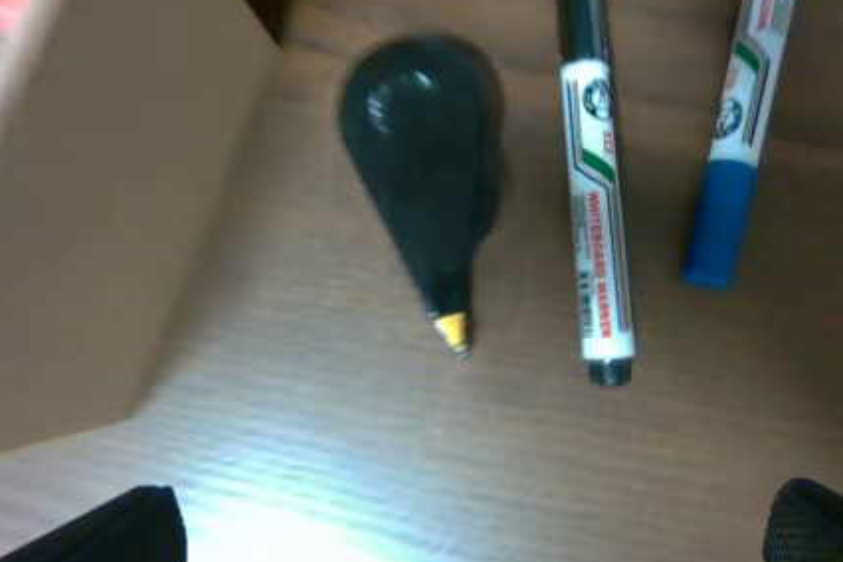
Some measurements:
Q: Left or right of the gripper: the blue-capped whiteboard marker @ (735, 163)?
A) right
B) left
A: A
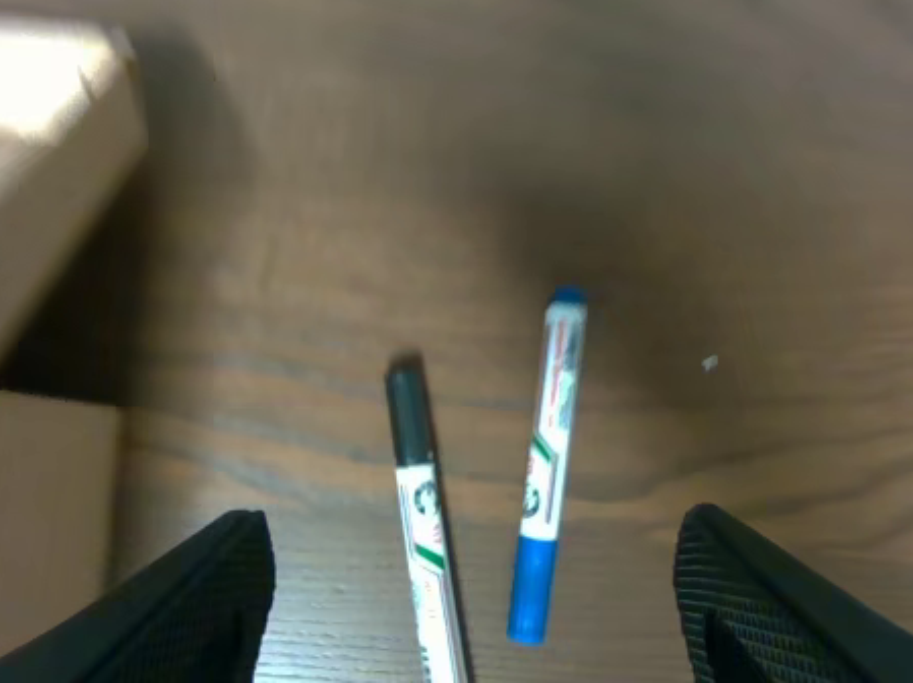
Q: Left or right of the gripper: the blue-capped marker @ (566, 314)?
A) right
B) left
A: A
